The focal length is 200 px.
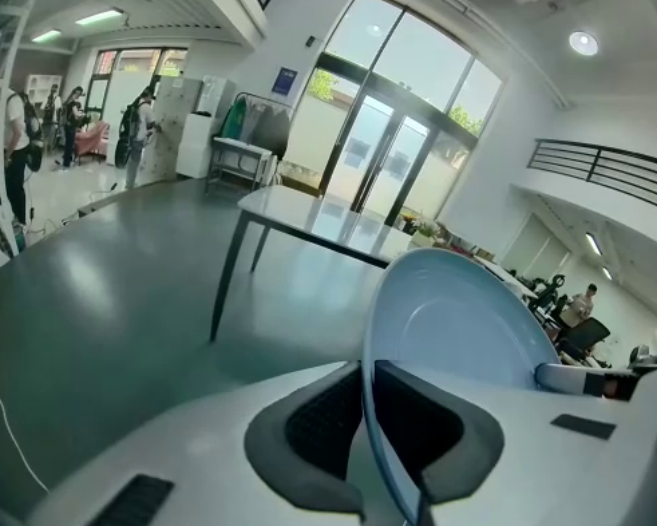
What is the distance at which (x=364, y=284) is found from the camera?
1.987 meters

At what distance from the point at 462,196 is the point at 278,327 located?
4.139 meters

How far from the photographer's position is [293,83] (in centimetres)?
265.8

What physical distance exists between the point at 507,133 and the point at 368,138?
2989 mm

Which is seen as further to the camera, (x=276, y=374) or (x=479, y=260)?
(x=479, y=260)

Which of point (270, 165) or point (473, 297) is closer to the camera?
point (473, 297)

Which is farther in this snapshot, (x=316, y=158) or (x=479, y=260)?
(x=316, y=158)

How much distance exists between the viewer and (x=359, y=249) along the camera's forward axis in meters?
0.791

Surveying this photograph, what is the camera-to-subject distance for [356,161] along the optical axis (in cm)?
353.5

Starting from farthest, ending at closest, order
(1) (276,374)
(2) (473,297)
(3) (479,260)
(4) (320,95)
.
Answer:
(4) (320,95), (3) (479,260), (1) (276,374), (2) (473,297)

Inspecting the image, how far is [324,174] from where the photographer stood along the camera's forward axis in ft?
11.923

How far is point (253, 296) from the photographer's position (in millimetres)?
1371

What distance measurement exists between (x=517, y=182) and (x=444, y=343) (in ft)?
17.447

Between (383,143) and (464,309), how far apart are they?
4.037 meters

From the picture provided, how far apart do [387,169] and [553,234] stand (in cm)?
554.3

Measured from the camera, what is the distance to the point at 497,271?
5.379ft

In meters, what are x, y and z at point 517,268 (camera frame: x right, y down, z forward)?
(5.333, 0.154, 4.268)

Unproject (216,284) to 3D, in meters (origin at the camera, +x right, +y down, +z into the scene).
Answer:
(-0.778, 0.145, 1.345)

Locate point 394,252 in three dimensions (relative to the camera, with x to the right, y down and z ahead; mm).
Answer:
(308, -51, 919)

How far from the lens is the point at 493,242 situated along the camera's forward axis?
3881 millimetres

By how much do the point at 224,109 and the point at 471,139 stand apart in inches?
182.68

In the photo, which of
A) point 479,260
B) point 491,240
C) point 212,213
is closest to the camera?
point 479,260

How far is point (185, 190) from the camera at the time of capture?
2.490 m
